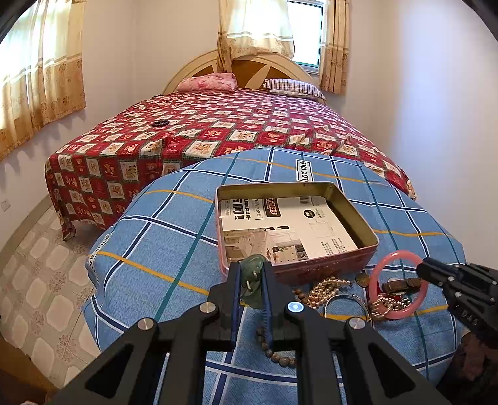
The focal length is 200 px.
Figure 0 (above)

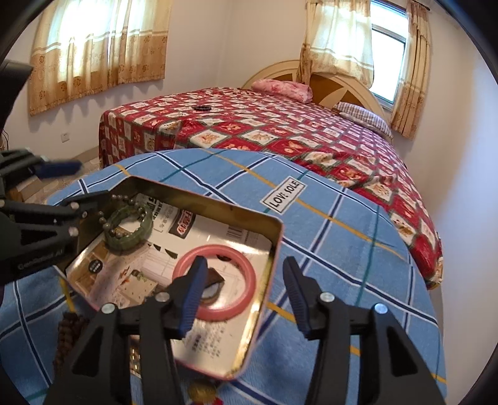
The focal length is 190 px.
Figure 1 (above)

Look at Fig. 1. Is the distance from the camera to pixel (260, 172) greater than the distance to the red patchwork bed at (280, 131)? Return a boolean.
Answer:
False
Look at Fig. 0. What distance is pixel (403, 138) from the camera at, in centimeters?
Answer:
151.0
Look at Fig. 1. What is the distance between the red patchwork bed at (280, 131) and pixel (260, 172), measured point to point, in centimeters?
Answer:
31.5
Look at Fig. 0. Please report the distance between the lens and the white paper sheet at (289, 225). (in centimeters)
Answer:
30.6
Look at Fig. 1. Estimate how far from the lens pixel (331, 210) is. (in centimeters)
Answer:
27.3
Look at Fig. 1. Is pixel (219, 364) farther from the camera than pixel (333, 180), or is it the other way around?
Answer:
pixel (333, 180)
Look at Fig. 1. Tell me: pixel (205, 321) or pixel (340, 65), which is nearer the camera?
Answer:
pixel (205, 321)
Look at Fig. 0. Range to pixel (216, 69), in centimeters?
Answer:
200.7
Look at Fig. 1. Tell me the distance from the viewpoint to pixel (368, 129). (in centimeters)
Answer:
136.7
